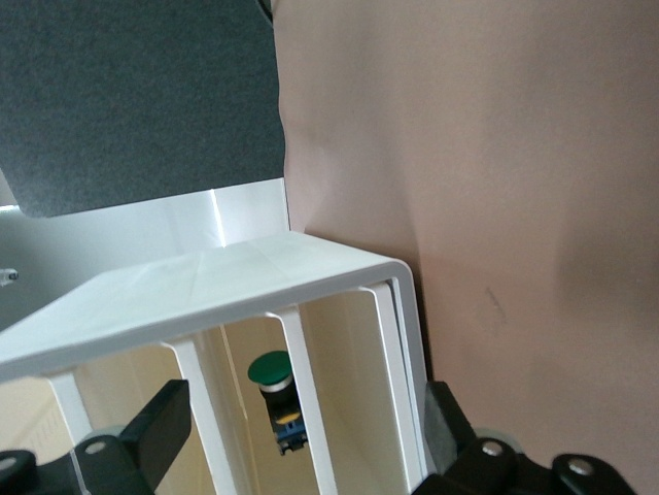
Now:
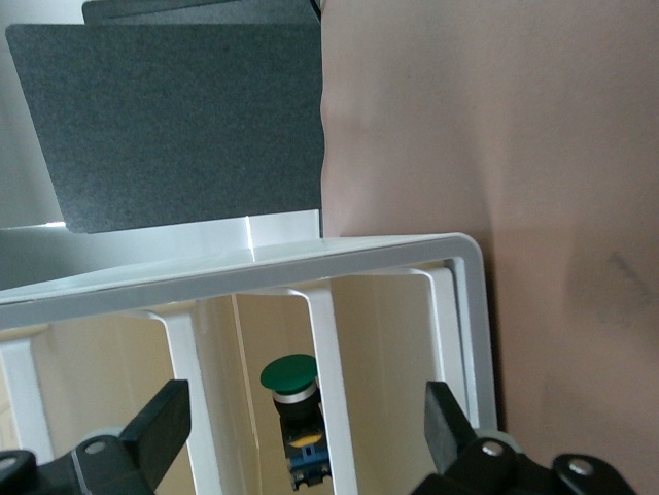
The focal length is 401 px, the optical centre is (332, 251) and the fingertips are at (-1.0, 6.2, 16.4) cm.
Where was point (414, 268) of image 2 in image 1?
[362, 286]
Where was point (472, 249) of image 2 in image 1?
[404, 270]
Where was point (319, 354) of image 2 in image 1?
[292, 358]
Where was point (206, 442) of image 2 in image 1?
[212, 428]
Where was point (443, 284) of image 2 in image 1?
[384, 297]
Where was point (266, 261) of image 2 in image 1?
[246, 295]
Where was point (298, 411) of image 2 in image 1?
[280, 397]
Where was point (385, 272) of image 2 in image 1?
[340, 292]
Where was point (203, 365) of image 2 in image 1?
[204, 374]
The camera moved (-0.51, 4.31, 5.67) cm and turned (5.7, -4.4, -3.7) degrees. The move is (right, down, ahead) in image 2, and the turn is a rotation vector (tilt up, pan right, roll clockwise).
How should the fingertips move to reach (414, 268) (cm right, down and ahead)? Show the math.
Match in image 1: (362, 286)
Lens distortion: small
Corrected for the turn = (362, 286) rotated by (-5.7, 4.4, 3.7) degrees = (390, 330)
Shift in y = 330 - 268 = 62 px
Pixels from centre = 330 - 251 = 79 px
Depth = (focal length × move down - pixels from centre × move ahead) / shift = (401 × 4.31 - 79 × 5.67) / 62 = (1728.31 - 447.93) / 62 = 1280.38 / 62 = 20.7 cm
Right of the camera = (x - centre x) × depth / focal length = (414 - 332) × 20.7 / 401 = 4.2 cm
Down from the camera = (y - centre y) × depth / focal length = (268 - 251) × 20.7 / 401 = 0.9 cm
Offset = (right, down, depth) - fingertips = (4.2, 0.9, 20.7) - (-1.0, 6.2, 16.4) = (5.2, -5.3, 4.3) cm
Between the fingers? no
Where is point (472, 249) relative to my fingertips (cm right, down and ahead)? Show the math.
Match in image 1: (404, 270)
Lens distortion: small
Corrected for the turn = (404, 270) rotated by (-5.7, 4.4, 3.7) degrees = (434, 317)
Shift in y = 317 - 249 = 68 px
Pixels from centre = 317 - 251 = 66 px
Depth = (focal length × move down - pixels from centre × move ahead) / shift = (401 × 4.31 - 66 × 5.67) / 68 = (1728.31 - 374.22) / 68 = 1354.09 / 68 = 19.9 cm
Right of the camera = (x - centre x) × depth / focal length = (472 - 332) × 19.9 / 401 = 6.9 cm
Down from the camera = (y - centre y) × depth / focal length = (249 - 251) × 19.9 / 401 = -0.1 cm
Offset = (right, down, depth) - fingertips = (6.9, -0.1, 19.9) - (-1.0, 6.2, 16.4) = (7.9, -6.3, 3.5) cm
Between the fingers? no
